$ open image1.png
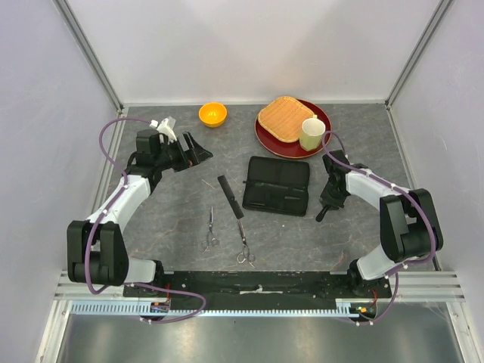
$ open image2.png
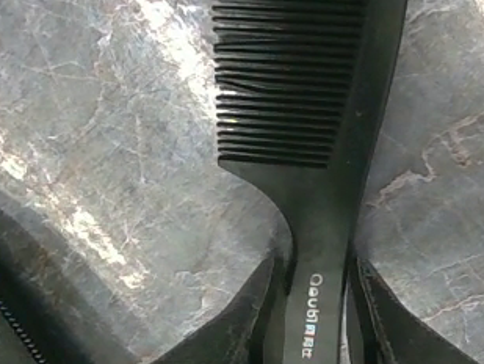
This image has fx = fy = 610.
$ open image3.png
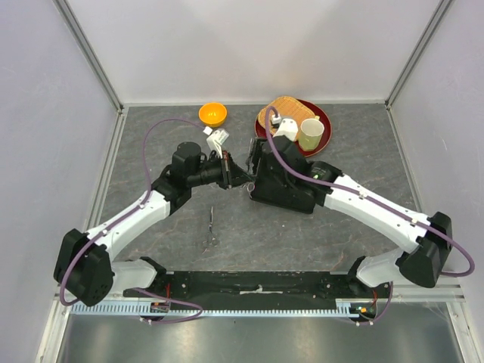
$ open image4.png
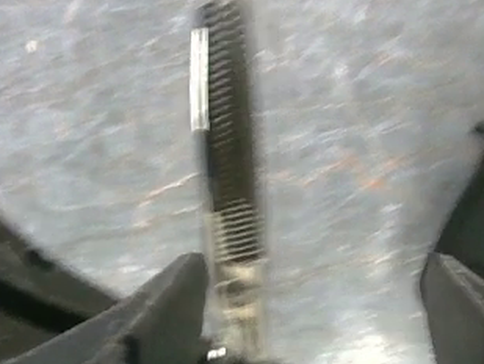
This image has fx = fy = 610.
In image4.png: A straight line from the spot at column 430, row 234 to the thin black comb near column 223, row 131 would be 27.4 cm long.
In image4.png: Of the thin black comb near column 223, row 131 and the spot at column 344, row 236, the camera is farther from the spot at column 344, row 236.
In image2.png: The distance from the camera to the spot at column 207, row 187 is 14.1 cm.
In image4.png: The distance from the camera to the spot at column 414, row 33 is 39.4 cm.
